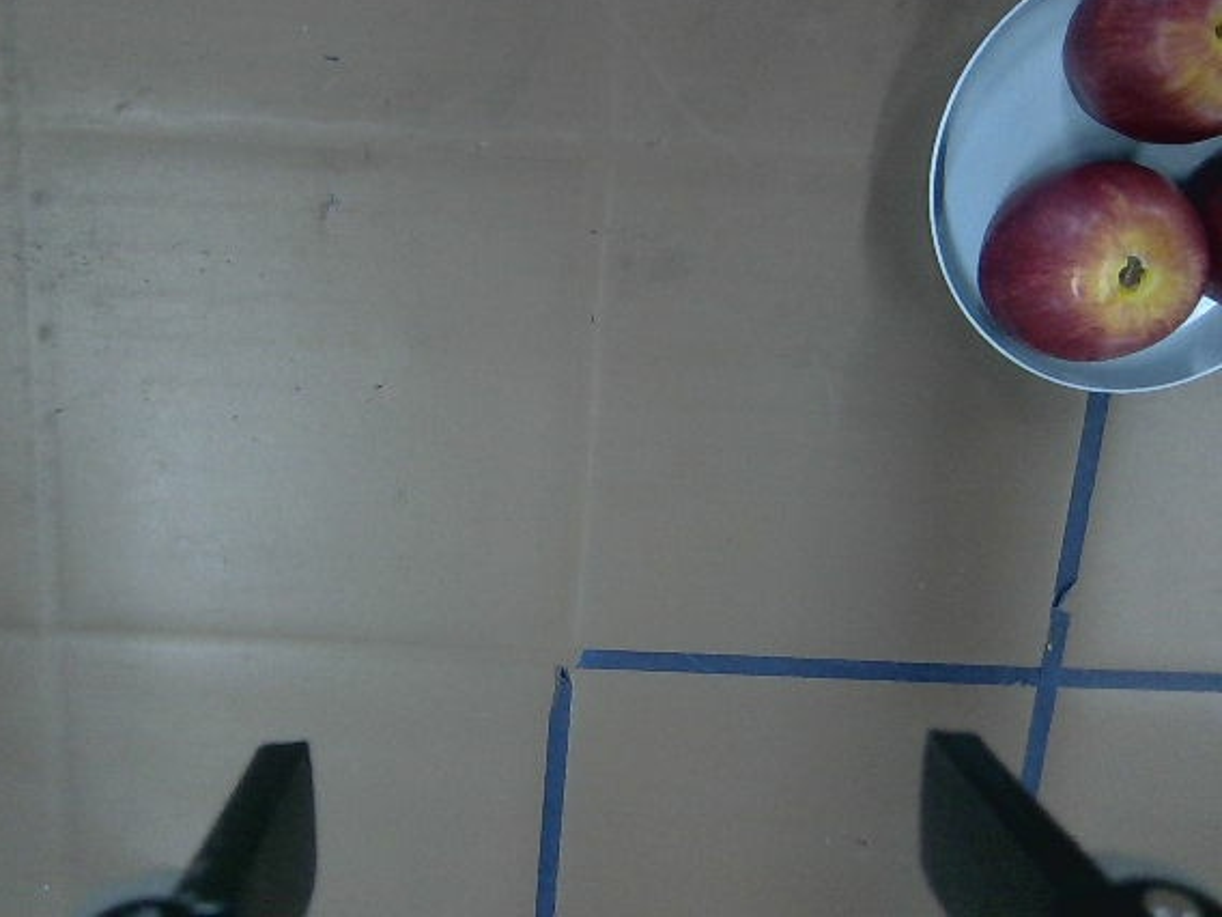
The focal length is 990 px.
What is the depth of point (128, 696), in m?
0.476
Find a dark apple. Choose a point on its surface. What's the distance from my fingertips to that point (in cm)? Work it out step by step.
Where the fingertips would meet: pixel (614, 767), depth ~ 16.0 cm
Dark apple: pixel (1096, 250), depth ~ 37.4 cm
Ahead = object depth - fingertip depth = 37.4 - 16.0 = 21.4 cm
Right of the fingertips ~ 19.6 cm
Down from the fingertips ~ -11.4 cm
Straight-line distance = sqrt(ahead**2 + right**2 + down**2) = sqrt(21.4**2 + 19.6**2 + (-11.4)**2) = 31.2 cm
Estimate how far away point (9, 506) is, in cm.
45.5
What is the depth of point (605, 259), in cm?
43.9
